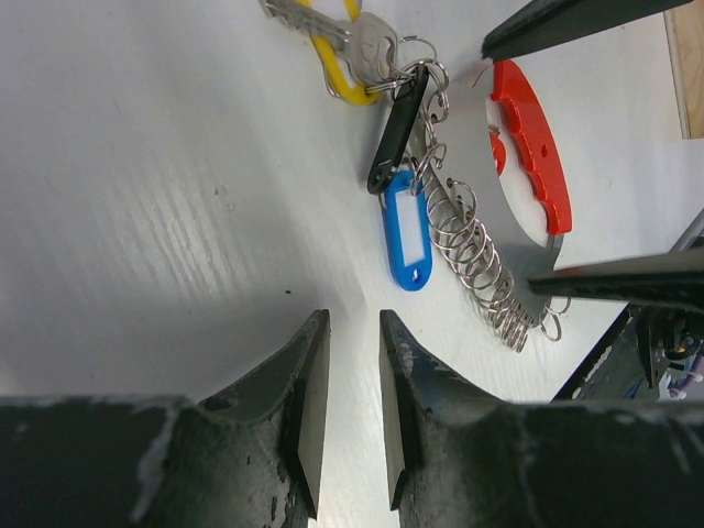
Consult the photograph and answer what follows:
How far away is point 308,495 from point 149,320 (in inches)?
2.48

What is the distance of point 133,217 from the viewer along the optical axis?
0.110 m

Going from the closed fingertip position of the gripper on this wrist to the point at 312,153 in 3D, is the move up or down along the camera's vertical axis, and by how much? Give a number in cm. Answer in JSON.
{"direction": "up", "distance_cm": 5.6}

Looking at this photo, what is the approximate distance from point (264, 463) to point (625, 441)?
0.036 metres

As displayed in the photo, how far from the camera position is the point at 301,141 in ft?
0.462

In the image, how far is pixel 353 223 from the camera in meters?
0.157

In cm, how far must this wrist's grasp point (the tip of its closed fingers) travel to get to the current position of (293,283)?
2.4

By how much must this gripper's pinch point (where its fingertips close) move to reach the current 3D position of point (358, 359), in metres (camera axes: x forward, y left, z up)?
(0.015, -0.002, -0.017)

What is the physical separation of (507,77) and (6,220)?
0.197 meters

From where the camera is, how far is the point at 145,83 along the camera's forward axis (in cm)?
11.0

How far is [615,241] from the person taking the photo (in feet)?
1.046

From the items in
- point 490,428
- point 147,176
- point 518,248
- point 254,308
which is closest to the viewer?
point 490,428

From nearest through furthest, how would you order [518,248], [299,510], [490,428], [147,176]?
[490,428] < [299,510] < [147,176] < [518,248]

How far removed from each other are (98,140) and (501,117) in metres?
0.178

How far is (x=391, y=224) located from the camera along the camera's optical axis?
0.538 ft

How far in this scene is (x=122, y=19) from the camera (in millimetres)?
106

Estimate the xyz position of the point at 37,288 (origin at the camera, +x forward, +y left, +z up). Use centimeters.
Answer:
(9.9, 7.5, -0.6)

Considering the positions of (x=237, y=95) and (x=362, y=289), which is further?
(x=362, y=289)

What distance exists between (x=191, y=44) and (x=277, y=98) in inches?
1.11

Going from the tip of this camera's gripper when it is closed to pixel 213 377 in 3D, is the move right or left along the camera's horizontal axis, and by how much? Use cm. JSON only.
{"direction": "left", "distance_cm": 4.1}

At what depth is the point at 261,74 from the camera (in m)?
0.130

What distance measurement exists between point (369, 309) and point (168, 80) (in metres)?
0.100

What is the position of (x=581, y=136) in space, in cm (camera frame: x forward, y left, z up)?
(27.0, -14.1, 8.0)

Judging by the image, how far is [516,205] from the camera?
22.7 centimetres

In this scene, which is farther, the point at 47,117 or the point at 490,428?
the point at 47,117

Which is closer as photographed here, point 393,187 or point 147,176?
point 147,176

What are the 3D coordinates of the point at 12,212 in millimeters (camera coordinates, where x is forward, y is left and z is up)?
(95, 77, 11)
